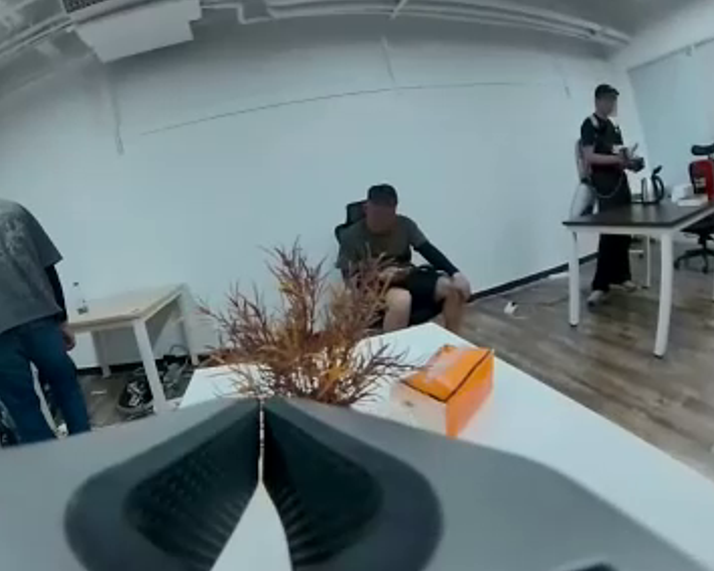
Input: Compute the depth of point 160,406 in camera coordinates.
A: 80 cm
B: 43 cm
C: 148 cm
Output: C
Input: From the camera's point of view, is point 273,27 more than 430 cm away?
A: Yes
B: No
Output: B
Input: Estimate the camera's range to point 35,206.
A: 95 cm
B: 166 cm
Output: B
Input: Which has the larger depth value, point 75,144 or point 517,416?
A: point 517,416
B: point 75,144
Output: B
